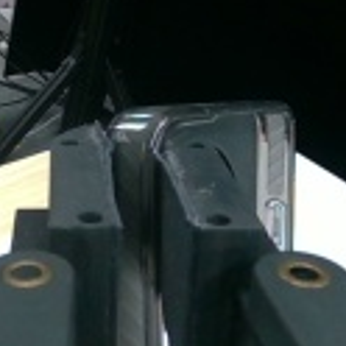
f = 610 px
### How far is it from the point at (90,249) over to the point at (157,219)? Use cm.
It comes to 2.3 centimeters.

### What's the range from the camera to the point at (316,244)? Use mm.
Roughly 563 millimeters from the viewpoint.

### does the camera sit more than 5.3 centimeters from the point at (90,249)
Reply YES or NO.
YES.

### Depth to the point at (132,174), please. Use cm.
The camera is 11.1 centimeters from the point at (132,174).

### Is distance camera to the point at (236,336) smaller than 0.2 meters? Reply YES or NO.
YES.

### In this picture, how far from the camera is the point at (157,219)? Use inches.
The depth is 4.0 inches.

